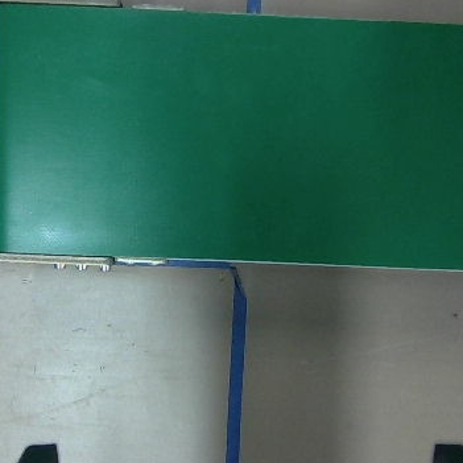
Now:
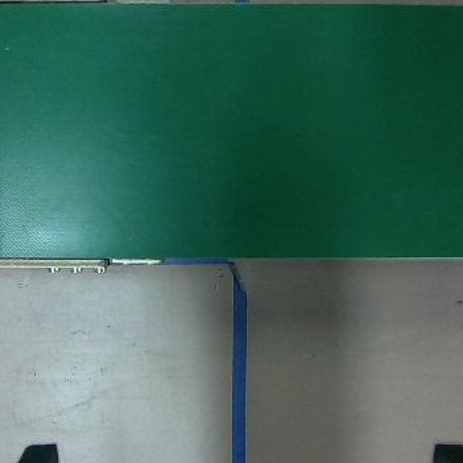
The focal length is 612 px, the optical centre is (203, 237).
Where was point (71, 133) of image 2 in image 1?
[83, 133]
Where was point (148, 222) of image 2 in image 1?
[154, 222]
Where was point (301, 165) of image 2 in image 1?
[305, 173]
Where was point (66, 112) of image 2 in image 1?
[79, 113]
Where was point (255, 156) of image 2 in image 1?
[261, 162]
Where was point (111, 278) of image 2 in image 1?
[114, 278]
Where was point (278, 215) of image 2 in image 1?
[282, 221]
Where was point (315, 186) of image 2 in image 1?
[319, 194]
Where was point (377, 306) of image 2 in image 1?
[375, 316]
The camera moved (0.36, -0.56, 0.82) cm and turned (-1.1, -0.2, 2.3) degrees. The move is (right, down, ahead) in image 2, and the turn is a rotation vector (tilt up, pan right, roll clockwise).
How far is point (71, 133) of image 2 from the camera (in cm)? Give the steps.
Same point in image 1: (83, 133)
Lens distortion: small
Without the rotation = (83, 133) rotated by (1.1, 0.2, -2.3) degrees = (80, 126)
Parallax in x = 80 − 71 = 9 px, too small to triangulate
Estimated depth ≈ 36.4 cm
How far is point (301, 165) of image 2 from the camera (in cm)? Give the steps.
Same point in image 1: (305, 173)
Lens distortion: small
Without the rotation = (305, 173) rotated by (1.1, 0.2, -2.3) degrees = (305, 157)
Parallax in y = 157 − 165 = -8 px, too small to triangulate
Estimated depth ≈ 36.7 cm
